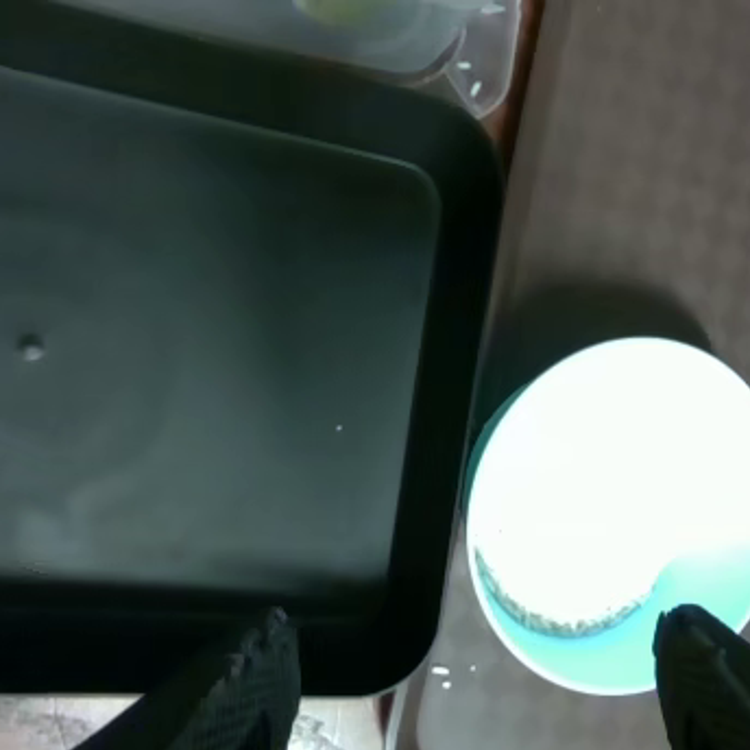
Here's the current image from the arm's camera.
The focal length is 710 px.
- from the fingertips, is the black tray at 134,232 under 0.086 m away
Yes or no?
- No
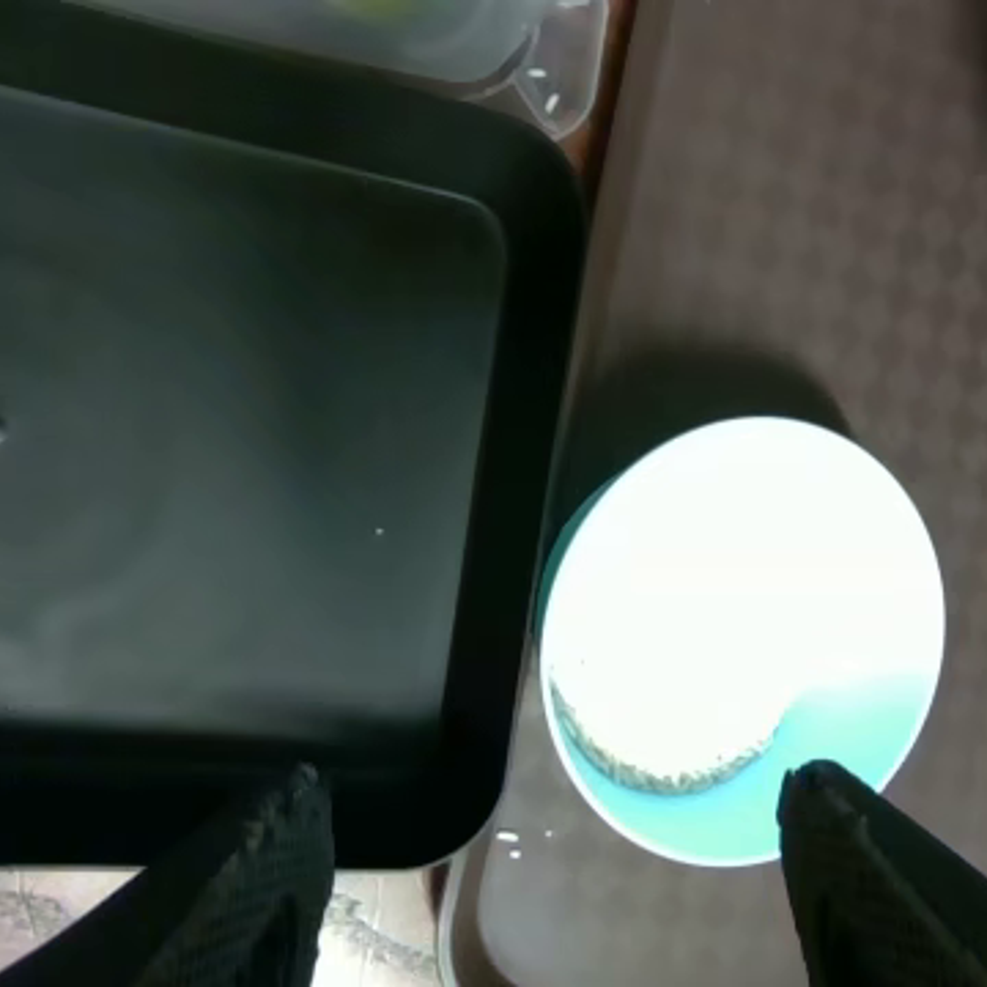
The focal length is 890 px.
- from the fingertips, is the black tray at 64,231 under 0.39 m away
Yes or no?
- Yes
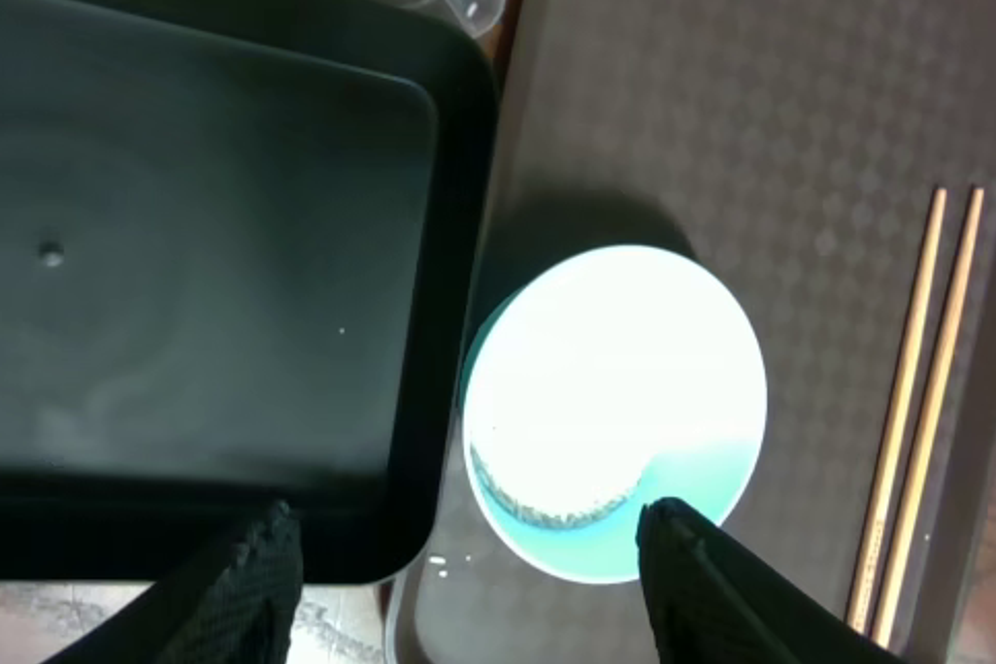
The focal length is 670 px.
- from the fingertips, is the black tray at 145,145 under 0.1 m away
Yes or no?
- No
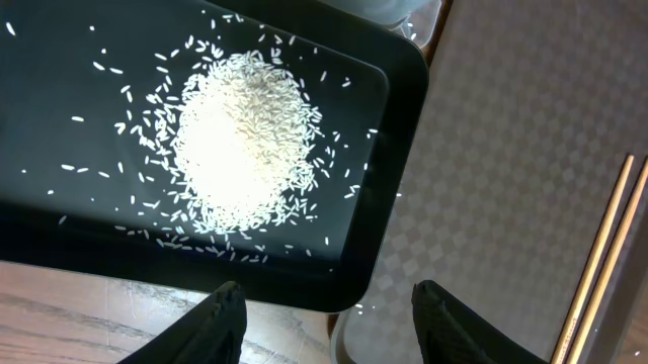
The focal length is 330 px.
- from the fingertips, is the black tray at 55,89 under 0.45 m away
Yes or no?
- Yes
